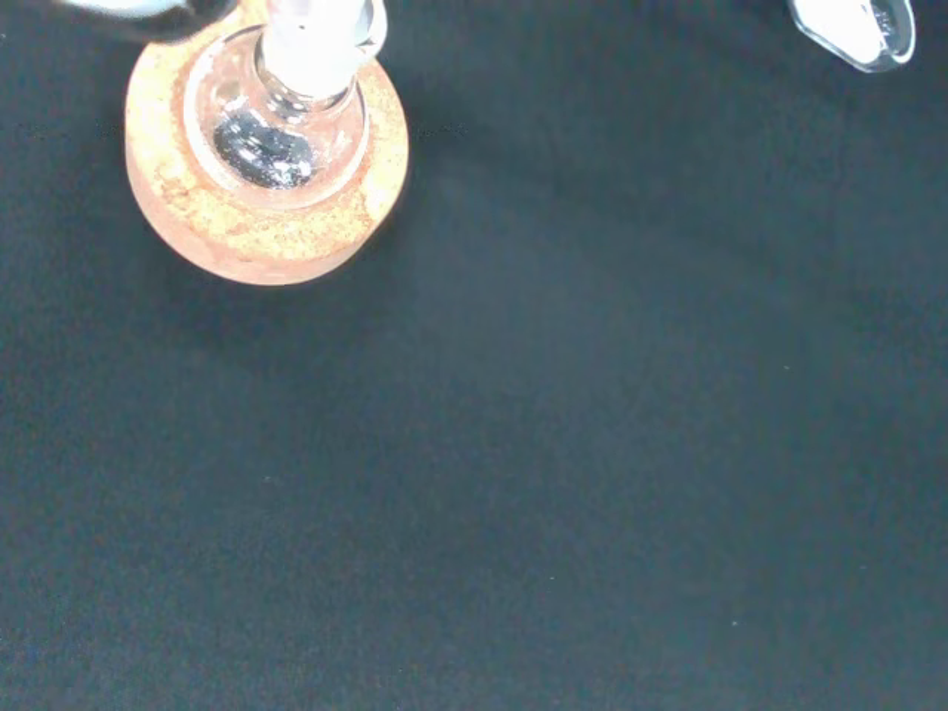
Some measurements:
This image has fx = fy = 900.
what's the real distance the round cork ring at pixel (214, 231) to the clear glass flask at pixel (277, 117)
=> 4 cm
